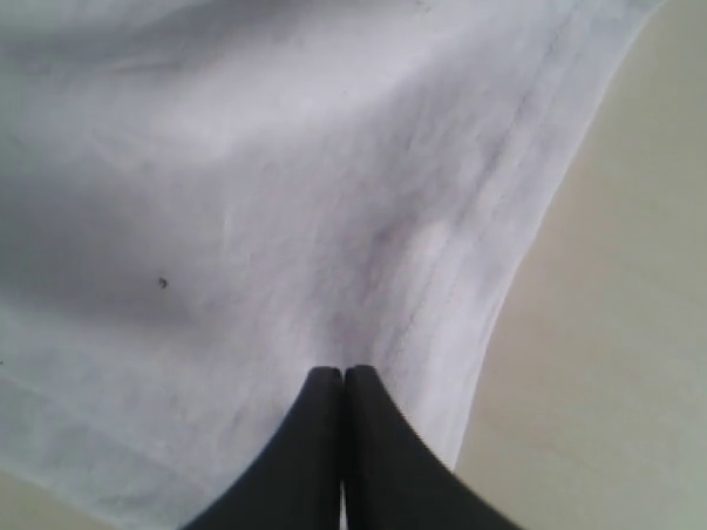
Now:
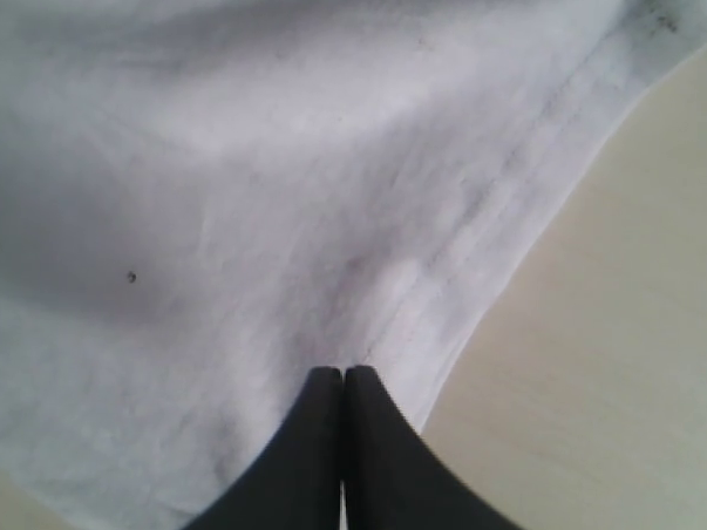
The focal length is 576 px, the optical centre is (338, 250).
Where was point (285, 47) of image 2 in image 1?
[283, 31]
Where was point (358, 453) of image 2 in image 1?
on the gripper
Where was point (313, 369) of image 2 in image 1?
on the gripper
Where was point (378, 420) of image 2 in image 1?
on the gripper
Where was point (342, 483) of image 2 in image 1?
on the gripper
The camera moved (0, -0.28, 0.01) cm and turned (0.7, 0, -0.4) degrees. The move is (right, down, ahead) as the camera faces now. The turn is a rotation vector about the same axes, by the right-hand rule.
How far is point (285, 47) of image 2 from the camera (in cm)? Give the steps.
In image 1: (283, 31)
Lens distortion: small
Without the rotation = (283, 31) rotated by (-0.7, 0, 0.4) degrees = (285, 39)
Shift in y = 39 - 47 = -8 px, too small to triangulate
Depth by eye ≈ 17.8 cm
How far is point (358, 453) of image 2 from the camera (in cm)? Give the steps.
In image 1: it moves with the camera, so can't triangulate
Depth by eye ≈ 8.6 cm
